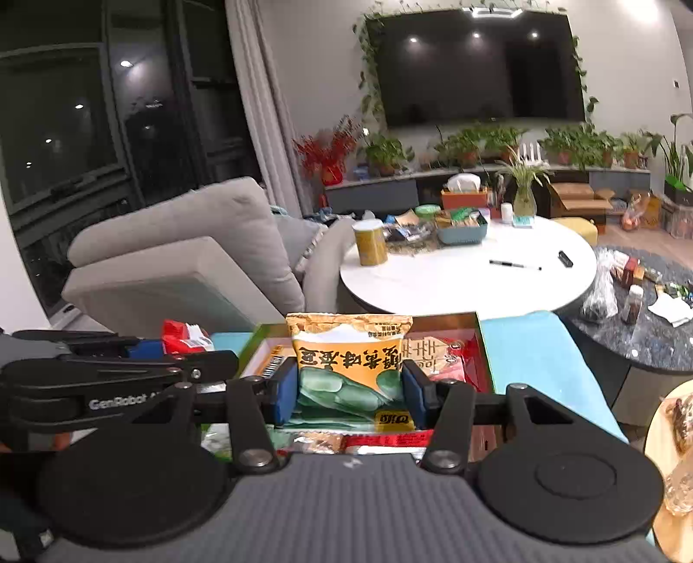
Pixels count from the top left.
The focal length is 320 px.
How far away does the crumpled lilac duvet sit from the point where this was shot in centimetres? not found
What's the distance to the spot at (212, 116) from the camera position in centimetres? 181 cm
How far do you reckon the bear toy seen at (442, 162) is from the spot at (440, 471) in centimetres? not in frame
